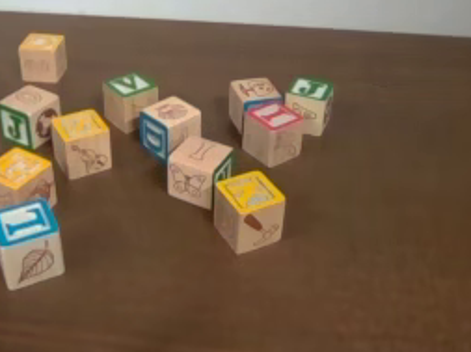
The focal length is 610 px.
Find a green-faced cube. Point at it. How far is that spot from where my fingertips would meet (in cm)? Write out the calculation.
Where the fingertips would meet: at (207, 317), depth ≈ 9.5 cm
Green-faced cube: at (311, 94), depth ≈ 43.8 cm
Forward = object depth - fingertip depth = 43.8 - 9.5 = 34.3 cm
Right of the fingertips ≈ 7.5 cm
Down from the fingertips ≈ -3.6 cm
Total distance = √(forward² + right² + down²) = √(34.3² + 7.5² + (-3.6)²) = 35.3 cm
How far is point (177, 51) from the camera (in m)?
0.56
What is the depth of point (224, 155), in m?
0.37
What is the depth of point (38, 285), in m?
0.31
